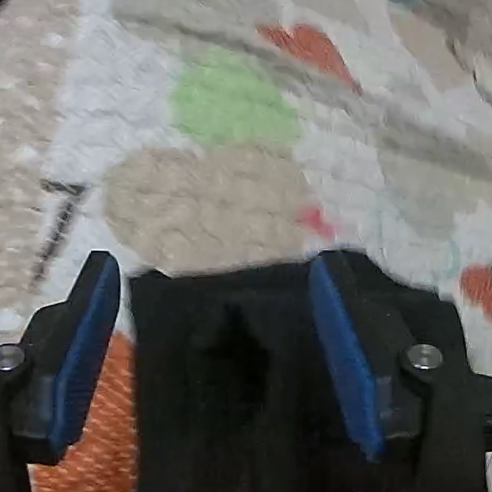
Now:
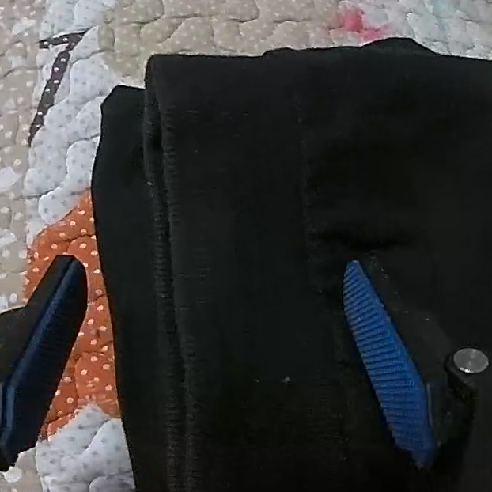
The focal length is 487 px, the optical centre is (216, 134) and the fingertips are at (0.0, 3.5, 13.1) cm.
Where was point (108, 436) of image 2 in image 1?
out of view
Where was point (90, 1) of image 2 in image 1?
[96, 153]
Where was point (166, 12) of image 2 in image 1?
[164, 185]
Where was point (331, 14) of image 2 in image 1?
[297, 207]
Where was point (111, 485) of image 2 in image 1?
out of view
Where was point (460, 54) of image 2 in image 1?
[390, 257]
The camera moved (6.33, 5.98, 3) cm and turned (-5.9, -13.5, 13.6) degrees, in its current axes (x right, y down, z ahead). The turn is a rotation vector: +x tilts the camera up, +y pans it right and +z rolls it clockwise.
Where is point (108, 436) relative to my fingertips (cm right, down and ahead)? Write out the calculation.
In image 1: out of view, so can't triangulate
Depth by eye ≈ 13.6 cm
Right of the camera ≈ -3.6 cm
Down from the camera ≈ 10.0 cm
Offset = (right, down, depth) − fingertips = (-3.6, 10.0, 13.6) − (0.0, 3.5, 13.1) = (-3.6, 6.5, 0.5) cm
Between the fingers? no
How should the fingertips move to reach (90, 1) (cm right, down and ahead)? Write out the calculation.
In image 1: (96, 153)
Lens distortion: small
Corrected for the turn = (96, 153) rotated by (5.9, 13.5, -13.6) degrees = (214, 117)
Parallax in x = 214 − 90 = 124 px
Pixels from centre = 214 − 216 = -2 px
Depth = (focal length × move right − pixels from centre × move ahead) ÷ parallax = (487 × 6.33 − (-2) × 3) ÷ 124 = (3082.71 − (-6)) ÷ 124 = 3088.71 ÷ 124 = 24.9 cm
Right of the camera ≈ -6.8 cm
Down from the camera ≈ -7.1 cm
Offset = (right, down, depth) − fingertips = (-6.8, -7.1, 24.9) − (0.0, 3.5, 13.1) = (-6.8, -10.6, 11.8) cm
Between the fingers? no
